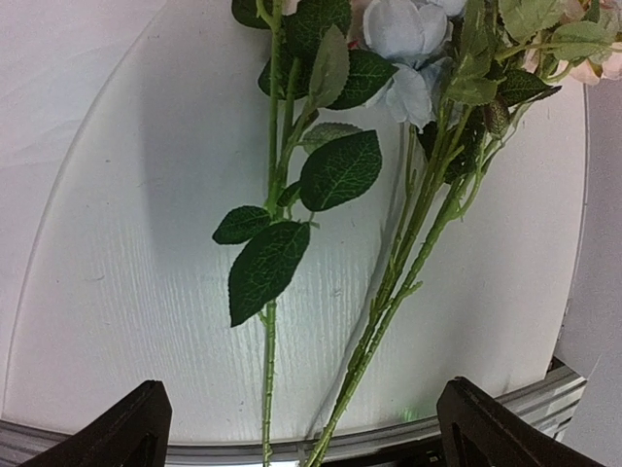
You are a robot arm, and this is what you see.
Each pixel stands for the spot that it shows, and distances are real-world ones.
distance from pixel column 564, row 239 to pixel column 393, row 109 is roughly 8.0 in
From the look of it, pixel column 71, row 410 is 8.1 in from the camera.
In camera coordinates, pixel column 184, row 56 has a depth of 6.5 in.
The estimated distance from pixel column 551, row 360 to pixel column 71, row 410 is 17.8 in.
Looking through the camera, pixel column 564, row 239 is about 8.8 in away.
